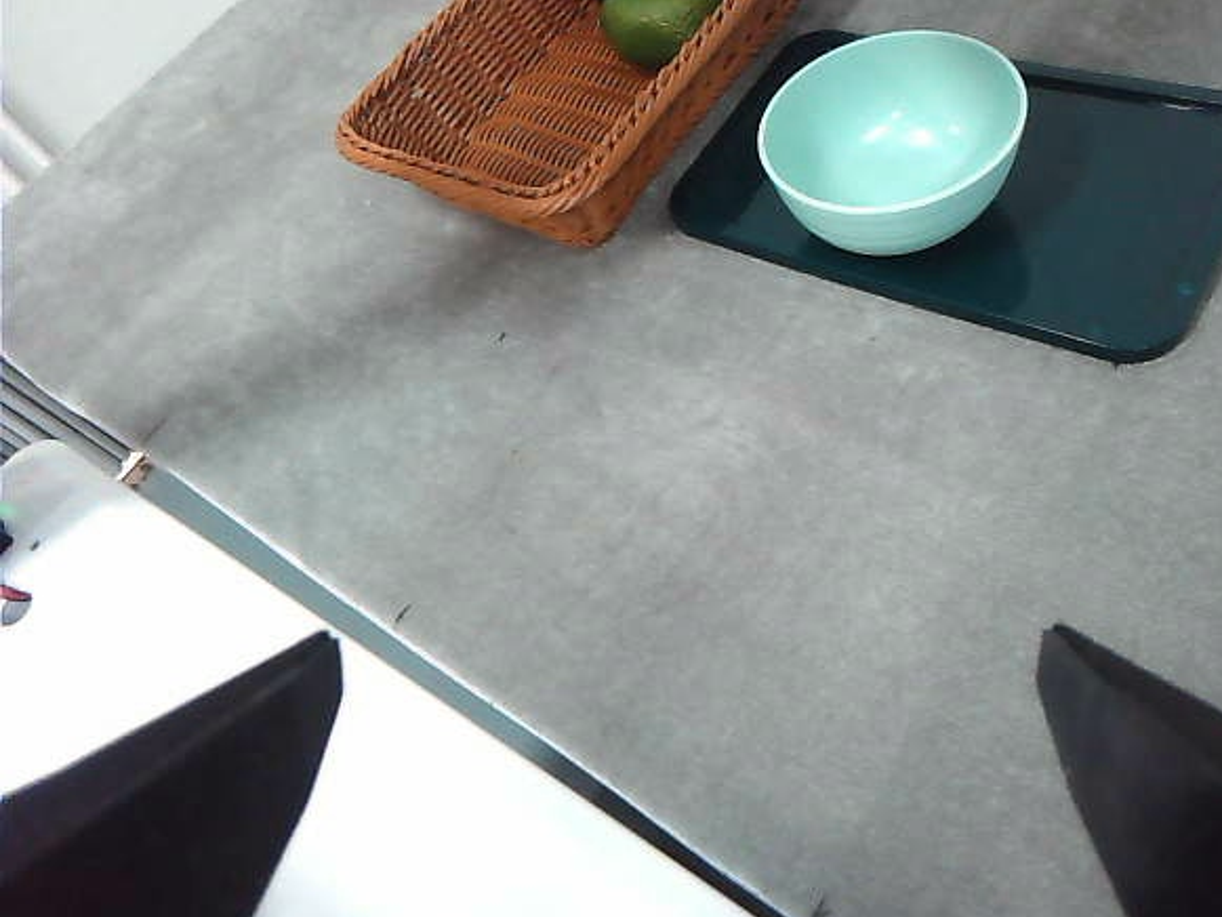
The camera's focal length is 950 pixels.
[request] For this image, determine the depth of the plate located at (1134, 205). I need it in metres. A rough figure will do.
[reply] Approx. 0.44 metres.
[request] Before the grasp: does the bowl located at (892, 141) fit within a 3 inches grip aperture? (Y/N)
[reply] N.
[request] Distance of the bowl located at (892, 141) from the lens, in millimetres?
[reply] Approx. 483 millimetres.
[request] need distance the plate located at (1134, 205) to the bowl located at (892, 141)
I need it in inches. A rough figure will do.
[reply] Approx. 5 inches.
